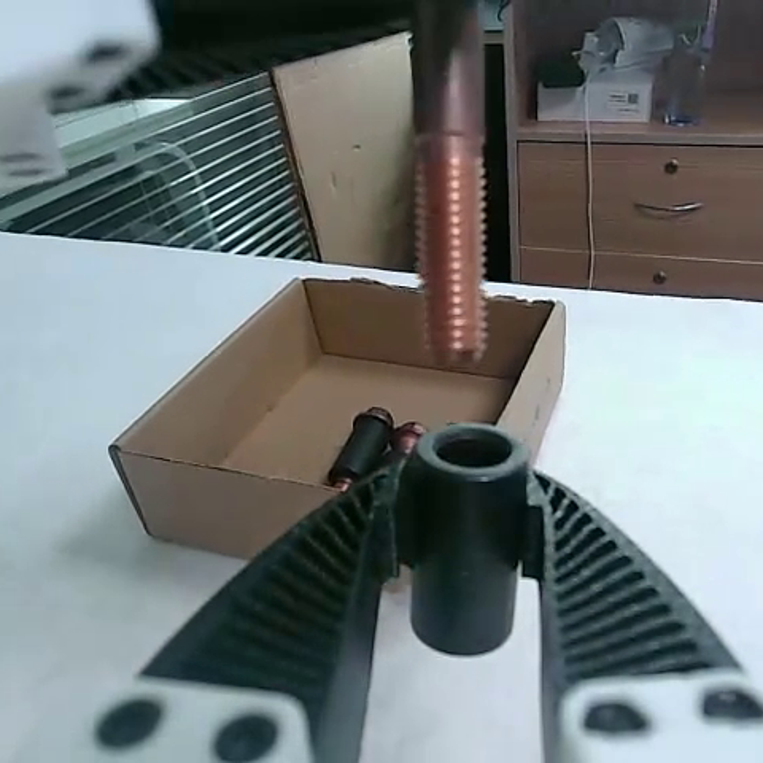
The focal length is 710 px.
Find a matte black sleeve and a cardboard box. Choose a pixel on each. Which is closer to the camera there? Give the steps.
Matte black sleeve: at (468, 557), depth ~ 13.0 cm
Cardboard box: at (191, 479), depth ~ 27.5 cm
Compare the depths: 13.0 < 27.5
Answer: matte black sleeve
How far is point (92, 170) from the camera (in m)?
1.066
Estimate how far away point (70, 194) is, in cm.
103.8
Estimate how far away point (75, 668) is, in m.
0.258
